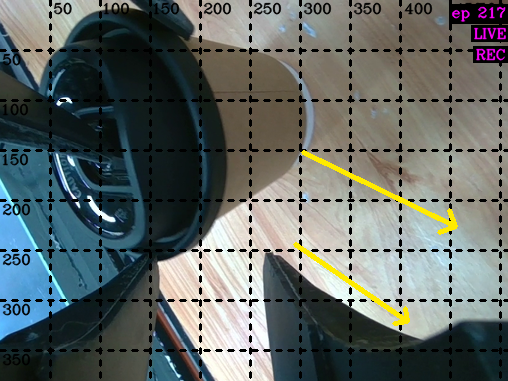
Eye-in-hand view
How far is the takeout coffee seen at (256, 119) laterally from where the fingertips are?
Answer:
Right 1.6 cm
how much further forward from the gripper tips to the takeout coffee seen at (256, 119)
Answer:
3.1 cm
